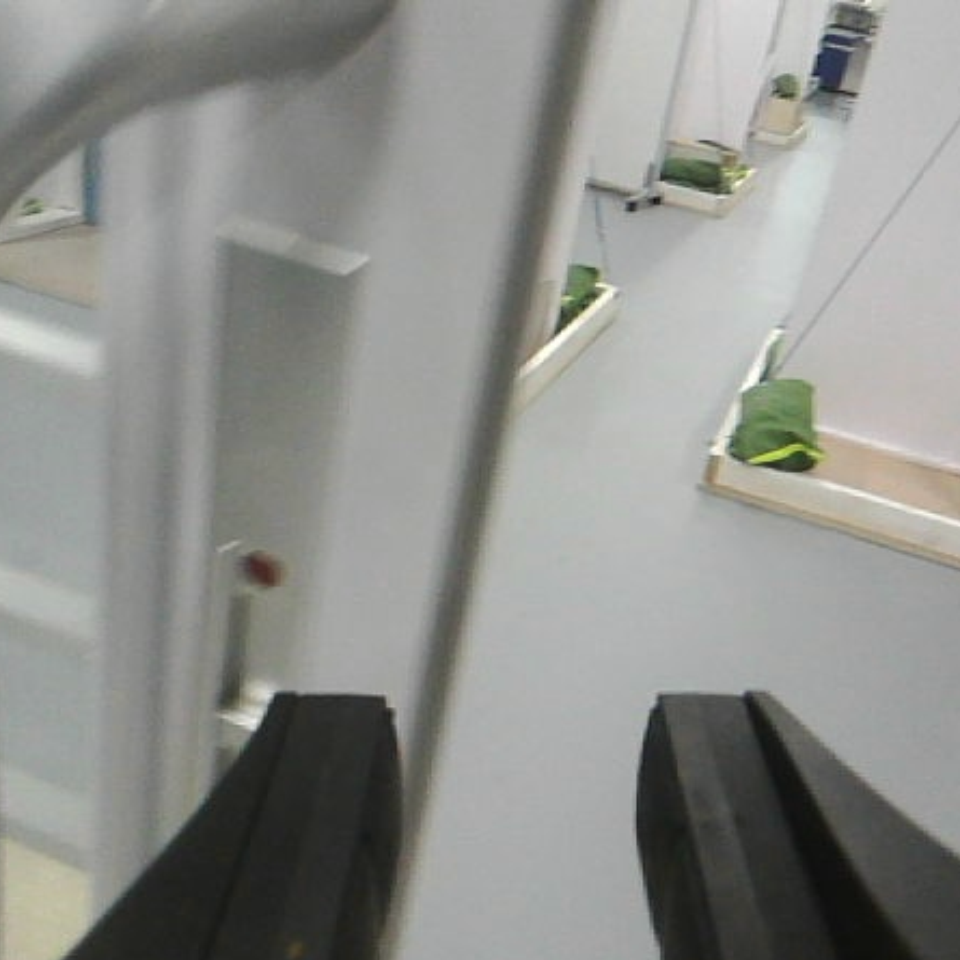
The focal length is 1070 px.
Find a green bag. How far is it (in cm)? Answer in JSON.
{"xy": [773, 436], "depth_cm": 243.5}
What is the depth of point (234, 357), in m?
0.233
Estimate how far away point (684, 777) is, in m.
0.102
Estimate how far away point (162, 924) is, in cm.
8.1
